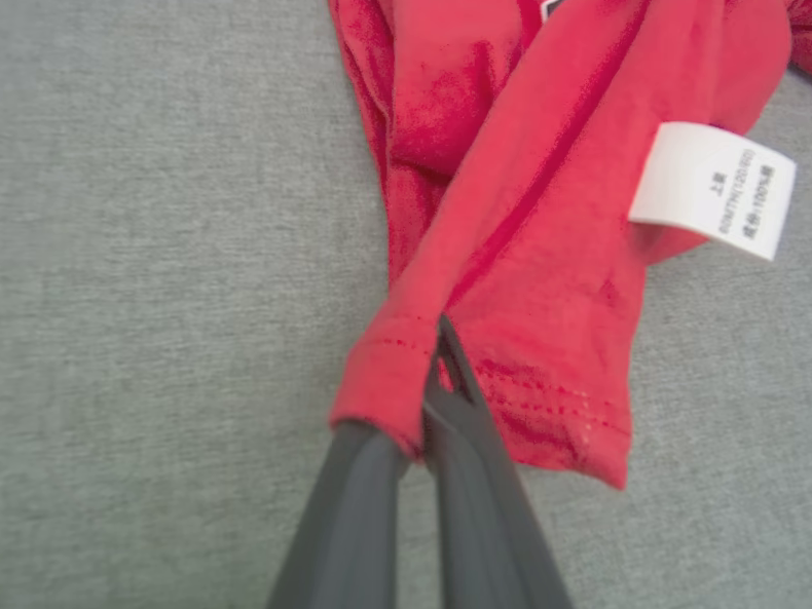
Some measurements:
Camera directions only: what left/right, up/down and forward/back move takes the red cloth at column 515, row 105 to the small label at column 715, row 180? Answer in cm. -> right 4.5 cm, then down 1.9 cm, then back 0.5 cm
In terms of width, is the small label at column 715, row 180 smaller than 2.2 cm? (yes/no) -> no
